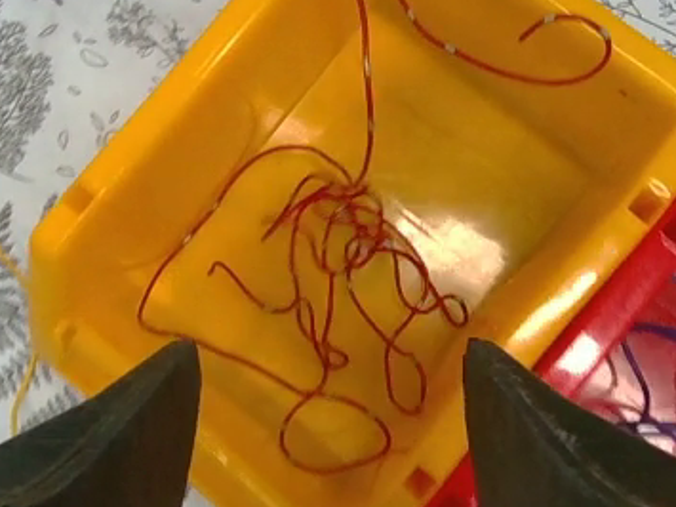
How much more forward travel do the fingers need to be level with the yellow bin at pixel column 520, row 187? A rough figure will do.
approx. 4 inches

